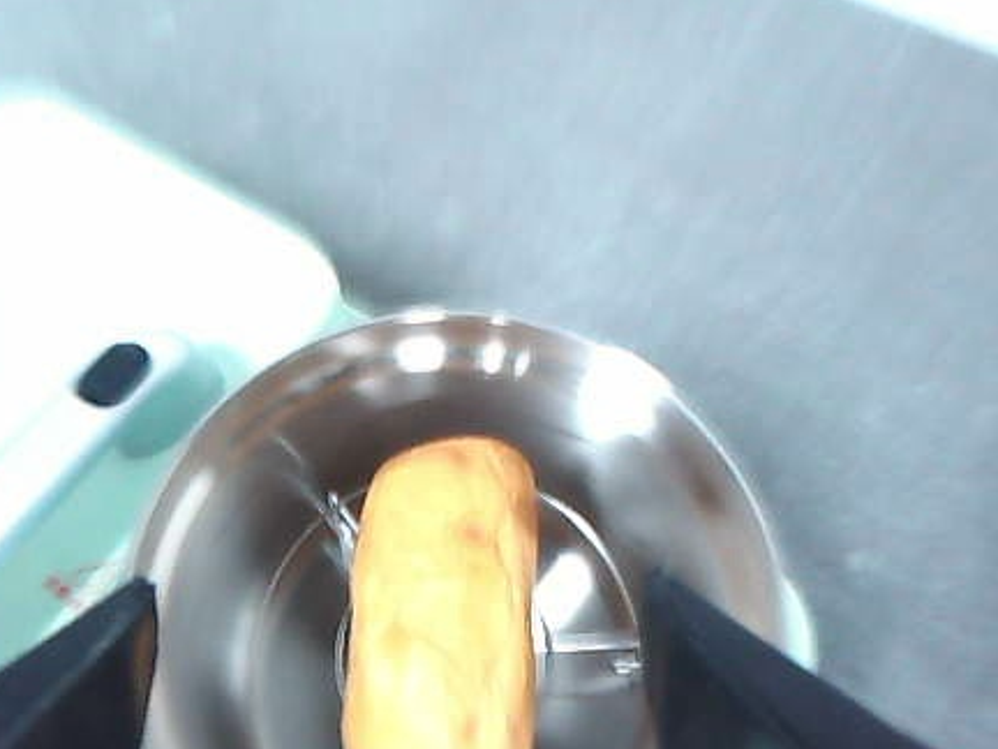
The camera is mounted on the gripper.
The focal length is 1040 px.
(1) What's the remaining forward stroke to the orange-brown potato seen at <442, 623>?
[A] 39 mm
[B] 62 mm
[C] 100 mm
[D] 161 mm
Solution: [C]
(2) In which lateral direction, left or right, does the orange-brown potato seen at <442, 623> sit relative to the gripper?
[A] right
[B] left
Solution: [A]
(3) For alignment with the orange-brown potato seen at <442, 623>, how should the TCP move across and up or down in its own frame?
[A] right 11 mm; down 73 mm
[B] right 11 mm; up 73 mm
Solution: [A]
